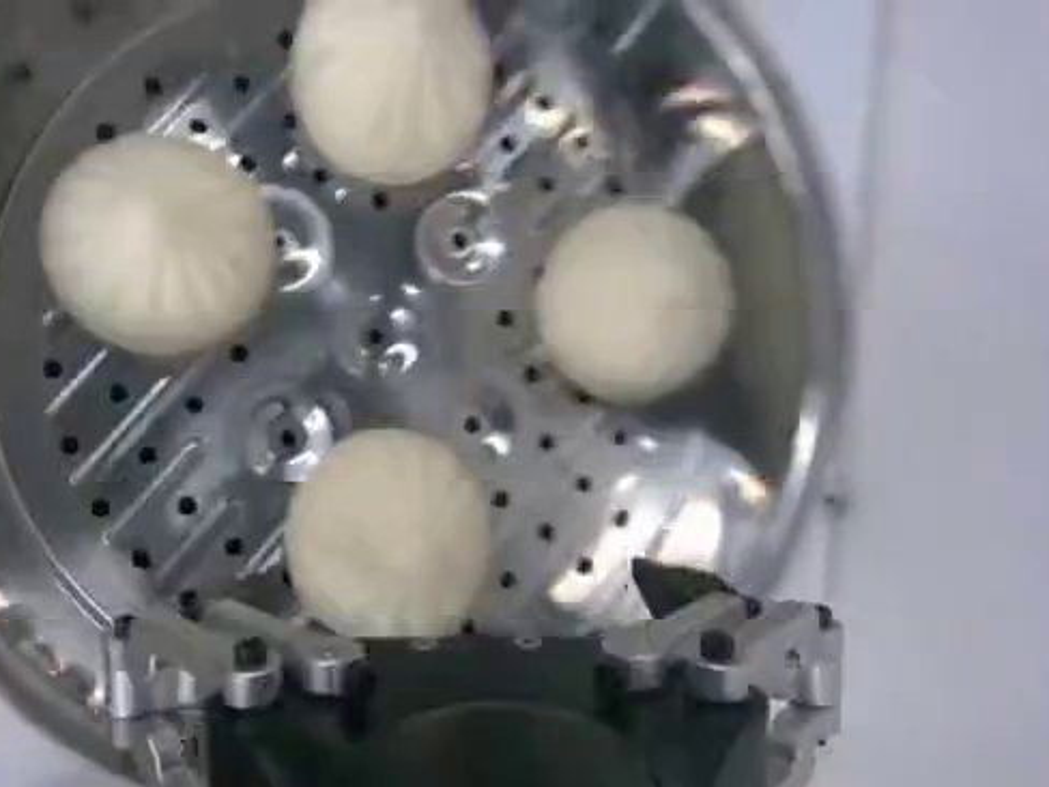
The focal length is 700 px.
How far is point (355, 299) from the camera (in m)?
0.274
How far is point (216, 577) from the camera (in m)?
0.260
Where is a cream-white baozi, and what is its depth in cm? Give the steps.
Position in the image: (390, 56)
Edges: (291, 92), (491, 92)
Span in pixels = 491 - 291 = 200 px
Real span ≈ 7.3 cm
Distance from the camera = focal length · real span / span in pixels = 700 · 7.3 / 200 = 25.6 cm
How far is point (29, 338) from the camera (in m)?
0.253
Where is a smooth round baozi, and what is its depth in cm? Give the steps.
Position in the image: (155, 224)
Edges: (42, 227), (273, 265)
Span in pixels = √((273 - 42)² + (265 - 227)²) = 234 px
Real span ≈ 7.3 cm
Distance from the camera = focal length · real span / span in pixels = 700 · 7.3 / 234 = 21.8 cm
